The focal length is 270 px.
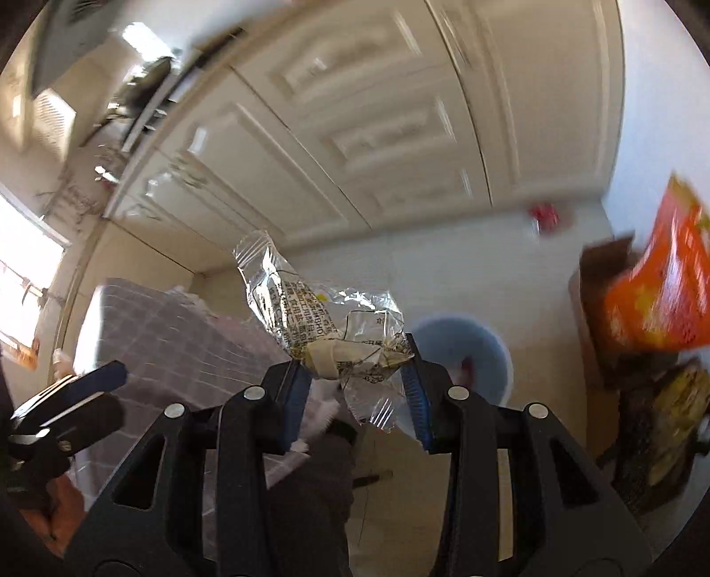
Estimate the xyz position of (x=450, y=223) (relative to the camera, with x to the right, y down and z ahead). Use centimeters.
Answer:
(31.0, -16.9, 87.0)

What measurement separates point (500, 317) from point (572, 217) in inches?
16.22

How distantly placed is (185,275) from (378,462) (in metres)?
1.440

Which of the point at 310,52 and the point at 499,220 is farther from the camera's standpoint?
the point at 499,220

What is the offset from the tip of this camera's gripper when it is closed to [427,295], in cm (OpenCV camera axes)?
(21.2, 2.9, 67.6)

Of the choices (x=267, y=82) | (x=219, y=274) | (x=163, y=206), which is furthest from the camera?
(x=219, y=274)

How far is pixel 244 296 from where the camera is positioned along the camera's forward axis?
4.065 ft

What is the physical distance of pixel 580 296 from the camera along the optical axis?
423 millimetres

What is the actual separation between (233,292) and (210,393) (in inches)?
44.37

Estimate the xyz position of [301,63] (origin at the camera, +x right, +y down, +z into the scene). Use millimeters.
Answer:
(-109, -412, 415)

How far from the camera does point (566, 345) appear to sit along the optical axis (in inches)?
21.23

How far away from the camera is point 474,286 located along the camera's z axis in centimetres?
74.6

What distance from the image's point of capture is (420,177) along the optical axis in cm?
68.0

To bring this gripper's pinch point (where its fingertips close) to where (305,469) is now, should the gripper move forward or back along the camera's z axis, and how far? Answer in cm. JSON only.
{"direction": "forward", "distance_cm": 15.7}

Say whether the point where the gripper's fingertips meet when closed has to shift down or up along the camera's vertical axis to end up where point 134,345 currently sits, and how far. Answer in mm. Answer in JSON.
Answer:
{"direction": "down", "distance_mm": 52}

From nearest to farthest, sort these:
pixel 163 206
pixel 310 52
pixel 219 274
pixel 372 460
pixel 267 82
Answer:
pixel 310 52 → pixel 267 82 → pixel 372 460 → pixel 163 206 → pixel 219 274

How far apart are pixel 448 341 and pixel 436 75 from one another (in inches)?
22.57

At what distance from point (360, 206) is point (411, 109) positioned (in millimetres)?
368

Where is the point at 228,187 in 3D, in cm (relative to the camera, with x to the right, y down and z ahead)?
(-41.2, -27.4, 78.2)

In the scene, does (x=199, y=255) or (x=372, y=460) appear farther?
(x=199, y=255)

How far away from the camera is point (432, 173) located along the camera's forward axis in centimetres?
65.9

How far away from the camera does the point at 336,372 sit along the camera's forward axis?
9.5cm

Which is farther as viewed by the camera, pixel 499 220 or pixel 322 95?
pixel 499 220

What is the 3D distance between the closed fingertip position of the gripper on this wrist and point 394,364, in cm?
3.5

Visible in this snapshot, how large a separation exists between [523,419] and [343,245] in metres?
1.017

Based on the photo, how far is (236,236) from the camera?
3.468ft

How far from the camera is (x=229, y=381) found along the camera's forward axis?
1.015 ft
